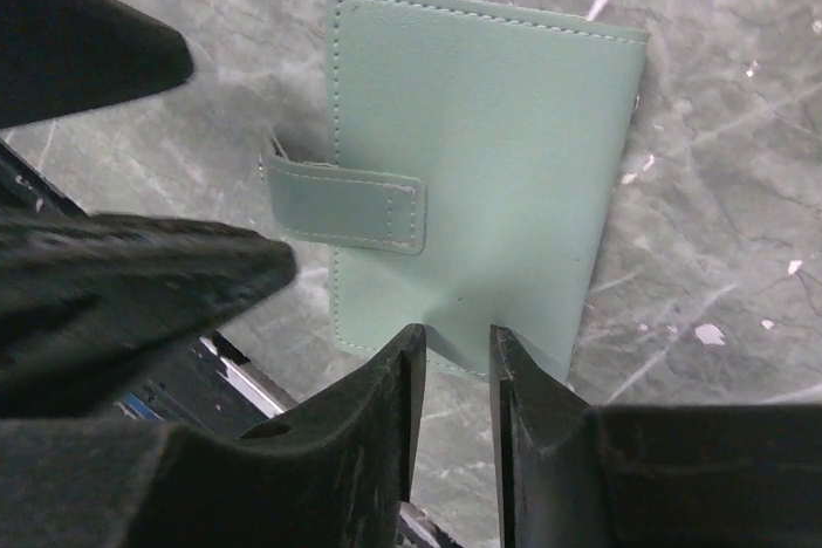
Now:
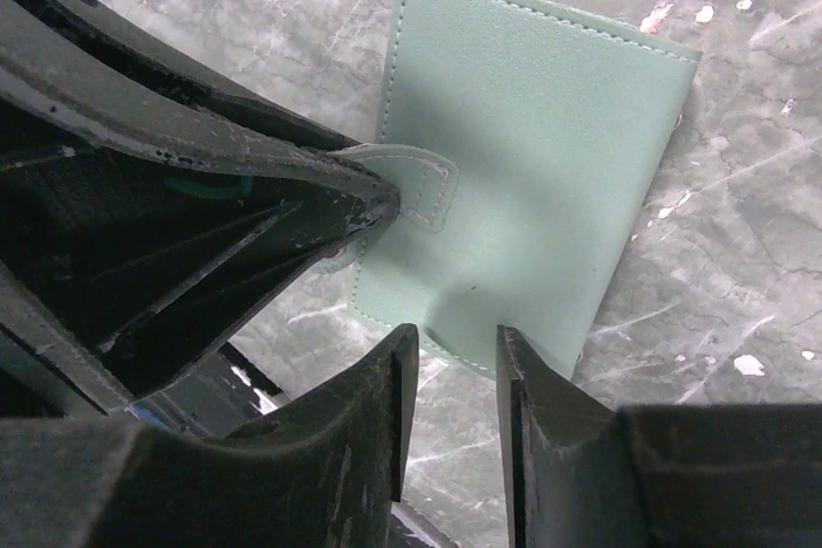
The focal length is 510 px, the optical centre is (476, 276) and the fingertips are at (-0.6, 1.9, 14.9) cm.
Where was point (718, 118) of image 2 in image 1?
[682, 81]
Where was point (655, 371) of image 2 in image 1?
[617, 340]
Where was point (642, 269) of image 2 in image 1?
[605, 237]
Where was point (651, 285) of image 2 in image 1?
[614, 253]
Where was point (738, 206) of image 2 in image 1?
[701, 172]
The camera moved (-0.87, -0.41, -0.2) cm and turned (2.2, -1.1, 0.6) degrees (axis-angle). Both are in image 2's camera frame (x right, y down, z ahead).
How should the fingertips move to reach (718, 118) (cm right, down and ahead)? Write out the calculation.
In image 1: (682, 81)
Lens distortion: small
Without the rotation = (682, 81) rotated by (-2.2, 1.1, -0.6) degrees = (689, 100)
Disparity in x = 689 − 718 = -29 px
Pixels from centre = 689 − 476 = 213 px
Depth = (focal length × move right − pixels from centre × move ahead) ÷ disparity = (510 × (-0.87) − 213 × (-0.2)) ÷ (-29) = (-443.7 − (-42.6)) ÷ (-29) = -401.1 ÷ (-29) = 13.8 cm
Right of the camera = (x − centre x) × depth ÷ focal length = (718 − 476) × 13.8 ÷ 510 = 6.5 cm
Down from the camera = (y − centre y) × depth ÷ focal length = (118 − 276) × 13.8 ÷ 510 = -4.3 cm
From the fingertips = (right, down, depth) − fingertips = (6.5, -4.3, 13.8) − (-0.6, 1.9, 14.9) = (7.1, -6.2, -1.1) cm
Between the fingers? no
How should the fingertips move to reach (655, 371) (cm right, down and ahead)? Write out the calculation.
In image 1: (617, 340)
Lens distortion: small
Without the rotation = (617, 340) rotated by (-2.2, 1.1, -0.6) degrees = (629, 359)
Disparity in x = 629 − 655 = -26 px
Pixels from centre = 629 − 476 = 153 px
Depth = (focal length × move right − pixels from centre × move ahead) ÷ disparity = (510 × (-0.87) − 153 × (-0.2)) ÷ (-26) = (-443.7 − (-30.6)) ÷ (-26) = -413.1 ÷ (-26) = 15.9 cm
Right of the camera = (x − centre x) × depth ÷ focal length = (655 − 476) × 15.9 ÷ 510 = 5.6 cm
Down from the camera = (y − centre y) × depth ÷ focal length = (371 − 276) × 15.9 ÷ 510 = 3.0 cm
From the fingertips = (right, down, depth) − fingertips = (5.6, 3.0, 15.9) − (-0.6, 1.9, 14.9) = (6.2, 1.1, 1.0) cm
Between the fingers? no
